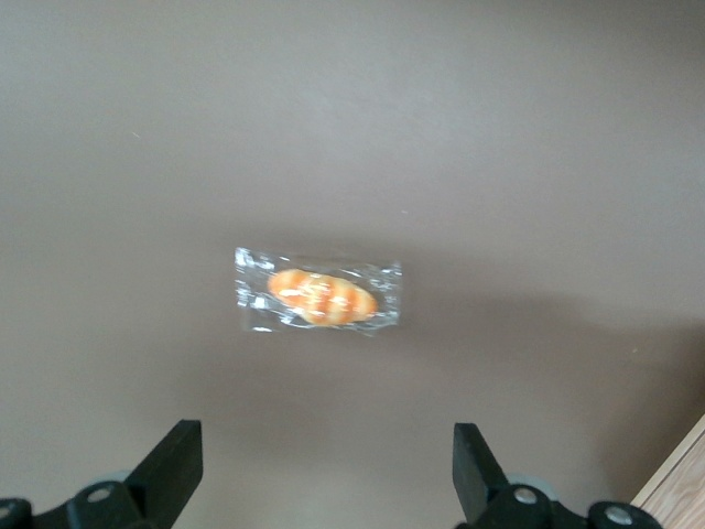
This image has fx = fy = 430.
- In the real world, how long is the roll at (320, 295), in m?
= 0.136
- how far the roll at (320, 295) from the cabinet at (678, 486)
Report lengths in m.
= 0.531
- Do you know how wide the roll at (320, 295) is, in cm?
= 6.3
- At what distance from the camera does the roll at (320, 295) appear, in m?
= 0.510
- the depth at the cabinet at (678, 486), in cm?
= 55.8
